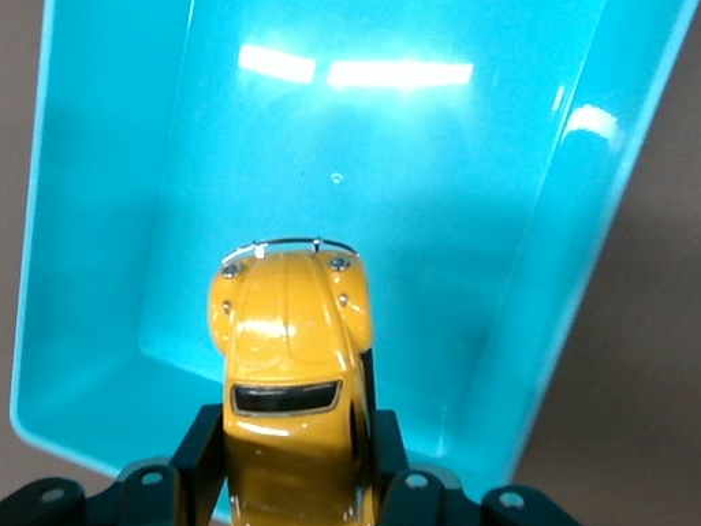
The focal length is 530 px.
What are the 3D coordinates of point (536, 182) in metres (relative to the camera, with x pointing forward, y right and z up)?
(0.290, 0.100, 0.044)

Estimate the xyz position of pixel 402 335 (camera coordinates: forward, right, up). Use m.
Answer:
(0.323, 0.031, -0.044)

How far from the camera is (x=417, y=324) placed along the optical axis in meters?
0.32

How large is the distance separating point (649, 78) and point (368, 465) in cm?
16.0

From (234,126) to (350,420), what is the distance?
0.746ft

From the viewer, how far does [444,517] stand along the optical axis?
11.1cm

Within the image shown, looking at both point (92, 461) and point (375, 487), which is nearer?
point (375, 487)

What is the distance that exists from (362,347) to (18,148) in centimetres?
32.1

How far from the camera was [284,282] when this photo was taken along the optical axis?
0.478ft

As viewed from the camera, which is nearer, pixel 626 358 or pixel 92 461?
pixel 92 461

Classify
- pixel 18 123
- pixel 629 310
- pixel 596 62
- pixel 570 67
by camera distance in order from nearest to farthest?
pixel 596 62
pixel 570 67
pixel 629 310
pixel 18 123

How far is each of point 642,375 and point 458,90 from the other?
189 mm

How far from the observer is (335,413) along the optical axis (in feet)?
0.45

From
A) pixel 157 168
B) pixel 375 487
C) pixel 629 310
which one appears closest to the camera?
pixel 375 487

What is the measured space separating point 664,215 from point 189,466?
0.27 m

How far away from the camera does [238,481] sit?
14.0 cm

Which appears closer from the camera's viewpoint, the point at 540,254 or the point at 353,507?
the point at 353,507

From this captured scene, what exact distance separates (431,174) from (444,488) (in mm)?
210

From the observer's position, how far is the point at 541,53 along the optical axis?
0.905 ft

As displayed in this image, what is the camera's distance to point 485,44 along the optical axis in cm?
28.1

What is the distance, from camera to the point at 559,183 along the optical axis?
26.0 cm

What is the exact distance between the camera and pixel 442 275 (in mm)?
311

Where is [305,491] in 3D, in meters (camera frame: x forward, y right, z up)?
(0.139, -0.012, -0.060)
